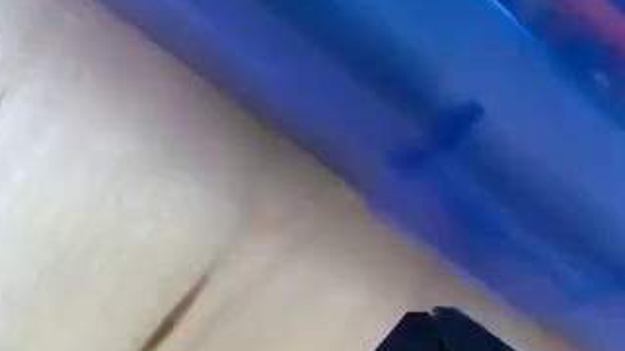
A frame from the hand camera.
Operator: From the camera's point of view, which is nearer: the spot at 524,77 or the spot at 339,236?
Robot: spot at 524,77
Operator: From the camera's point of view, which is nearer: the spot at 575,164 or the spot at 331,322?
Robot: spot at 575,164
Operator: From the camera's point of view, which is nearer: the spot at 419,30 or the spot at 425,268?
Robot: spot at 419,30
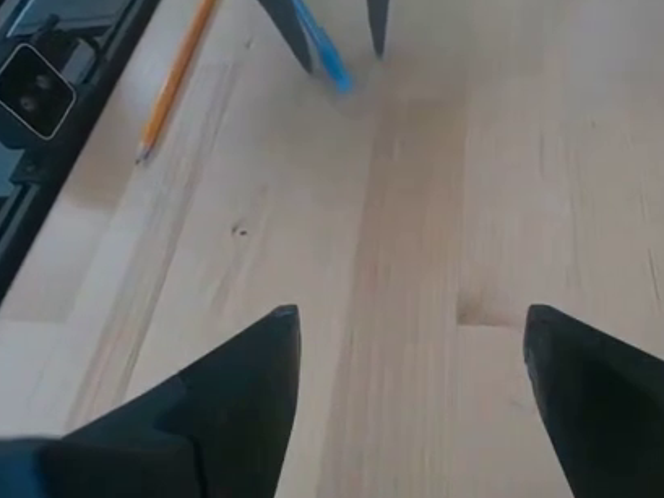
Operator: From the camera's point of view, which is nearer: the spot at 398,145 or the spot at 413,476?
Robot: spot at 413,476
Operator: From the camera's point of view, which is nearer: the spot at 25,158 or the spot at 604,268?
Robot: spot at 604,268
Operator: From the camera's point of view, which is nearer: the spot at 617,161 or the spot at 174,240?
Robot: spot at 617,161
